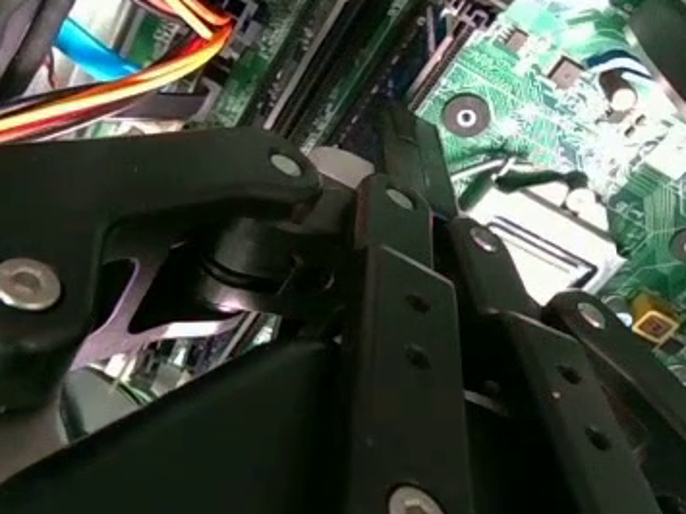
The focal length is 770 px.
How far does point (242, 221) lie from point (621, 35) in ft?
0.371

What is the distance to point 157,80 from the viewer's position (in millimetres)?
146

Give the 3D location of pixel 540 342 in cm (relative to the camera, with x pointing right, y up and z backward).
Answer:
(2.6, -1.1, -10.1)

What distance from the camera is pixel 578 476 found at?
79 mm

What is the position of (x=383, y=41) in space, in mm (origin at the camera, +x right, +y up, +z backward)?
(9, 50, -175)

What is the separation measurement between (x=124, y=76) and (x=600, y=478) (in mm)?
110

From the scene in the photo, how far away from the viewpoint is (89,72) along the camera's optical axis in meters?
0.149

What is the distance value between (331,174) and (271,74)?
2.21 inches

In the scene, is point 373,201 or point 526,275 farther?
point 526,275

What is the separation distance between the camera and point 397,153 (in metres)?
0.148

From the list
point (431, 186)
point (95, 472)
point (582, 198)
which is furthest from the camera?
point (582, 198)

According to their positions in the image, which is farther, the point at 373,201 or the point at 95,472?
the point at 373,201

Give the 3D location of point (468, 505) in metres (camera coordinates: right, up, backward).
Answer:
(0.011, -0.022, -0.069)

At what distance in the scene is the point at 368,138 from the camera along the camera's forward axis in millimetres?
185

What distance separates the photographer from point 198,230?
0.347 feet

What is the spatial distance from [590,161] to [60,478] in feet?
0.540

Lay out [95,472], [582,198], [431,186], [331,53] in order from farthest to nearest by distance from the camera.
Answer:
[582,198] → [331,53] → [431,186] → [95,472]

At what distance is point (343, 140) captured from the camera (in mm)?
187

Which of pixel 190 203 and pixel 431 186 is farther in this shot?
pixel 431 186

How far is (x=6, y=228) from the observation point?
0.078 metres

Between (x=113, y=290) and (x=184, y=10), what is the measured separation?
0.212 feet

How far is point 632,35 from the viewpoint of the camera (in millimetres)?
143

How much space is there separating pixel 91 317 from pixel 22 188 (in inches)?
0.78
